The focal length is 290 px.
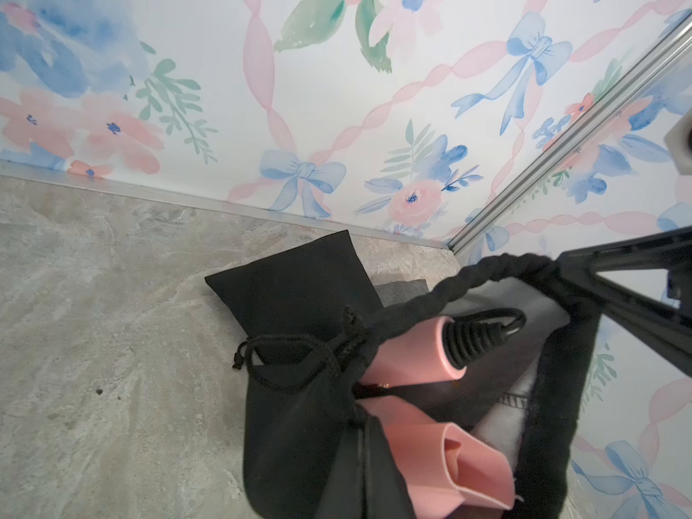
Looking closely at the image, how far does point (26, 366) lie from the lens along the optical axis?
0.247 metres

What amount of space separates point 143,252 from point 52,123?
0.154 meters

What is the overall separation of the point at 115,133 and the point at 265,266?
227 millimetres

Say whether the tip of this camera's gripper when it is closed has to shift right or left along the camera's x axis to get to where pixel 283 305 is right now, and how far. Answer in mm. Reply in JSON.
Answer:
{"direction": "left", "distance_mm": 74}

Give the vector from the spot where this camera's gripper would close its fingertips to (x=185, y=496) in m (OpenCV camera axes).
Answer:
(-0.139, 0.133, 0.153)

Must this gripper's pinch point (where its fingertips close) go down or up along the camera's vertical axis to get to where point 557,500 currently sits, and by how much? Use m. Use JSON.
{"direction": "down", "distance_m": 0.069}

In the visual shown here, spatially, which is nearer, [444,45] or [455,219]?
[444,45]

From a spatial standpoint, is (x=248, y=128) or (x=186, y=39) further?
(x=248, y=128)

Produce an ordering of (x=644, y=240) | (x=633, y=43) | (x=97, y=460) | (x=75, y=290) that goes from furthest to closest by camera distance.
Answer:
(x=633, y=43) > (x=75, y=290) > (x=97, y=460) > (x=644, y=240)

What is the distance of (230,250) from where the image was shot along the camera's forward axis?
409mm

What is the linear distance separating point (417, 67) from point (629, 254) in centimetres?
37.3

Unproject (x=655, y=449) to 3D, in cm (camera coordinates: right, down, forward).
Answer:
(54.5, 31.2, 46.9)

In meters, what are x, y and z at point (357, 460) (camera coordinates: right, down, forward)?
(0.003, 0.047, 0.072)

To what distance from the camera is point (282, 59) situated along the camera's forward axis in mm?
351

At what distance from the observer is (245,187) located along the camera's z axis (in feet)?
1.538

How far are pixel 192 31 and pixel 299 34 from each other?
110mm

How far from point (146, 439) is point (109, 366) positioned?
70 millimetres

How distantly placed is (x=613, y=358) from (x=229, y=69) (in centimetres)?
77.4

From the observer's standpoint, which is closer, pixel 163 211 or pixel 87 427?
pixel 87 427

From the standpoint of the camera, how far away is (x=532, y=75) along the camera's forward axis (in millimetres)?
467

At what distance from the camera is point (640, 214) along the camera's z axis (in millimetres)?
506

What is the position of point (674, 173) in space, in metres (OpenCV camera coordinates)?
(0.576, -0.141, 0.474)

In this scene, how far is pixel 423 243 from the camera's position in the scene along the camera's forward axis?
0.704 m

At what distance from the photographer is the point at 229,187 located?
0.460m

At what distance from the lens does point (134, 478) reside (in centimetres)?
23.9

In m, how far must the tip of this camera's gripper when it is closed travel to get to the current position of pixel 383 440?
0.017

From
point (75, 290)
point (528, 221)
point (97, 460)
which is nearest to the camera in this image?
point (97, 460)
